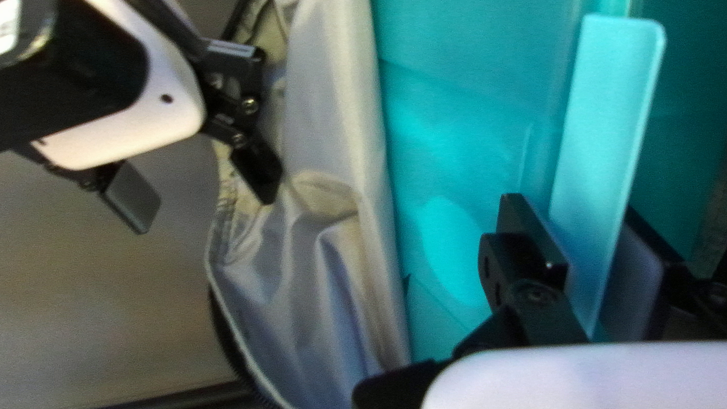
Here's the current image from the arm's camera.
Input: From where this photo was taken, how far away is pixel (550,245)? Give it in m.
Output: 0.128 m
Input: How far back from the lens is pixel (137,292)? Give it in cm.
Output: 65.3 cm
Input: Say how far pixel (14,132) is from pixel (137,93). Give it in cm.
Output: 4.5 cm
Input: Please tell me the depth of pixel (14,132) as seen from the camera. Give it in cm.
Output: 16.9 cm
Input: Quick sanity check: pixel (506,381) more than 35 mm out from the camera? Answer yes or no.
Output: yes
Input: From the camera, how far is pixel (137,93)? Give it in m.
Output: 0.162 m
